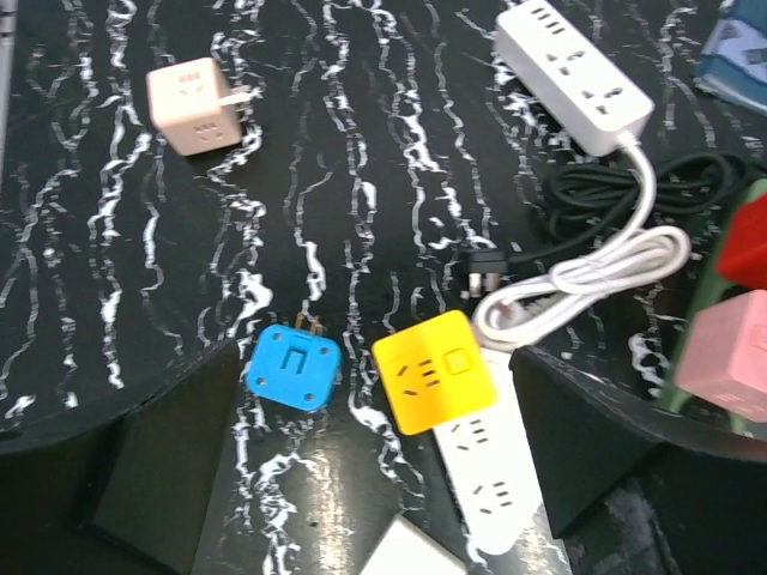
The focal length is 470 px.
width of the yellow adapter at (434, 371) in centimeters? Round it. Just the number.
6
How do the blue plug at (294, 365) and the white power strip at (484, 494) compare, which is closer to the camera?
white power strip
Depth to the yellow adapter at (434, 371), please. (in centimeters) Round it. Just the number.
27
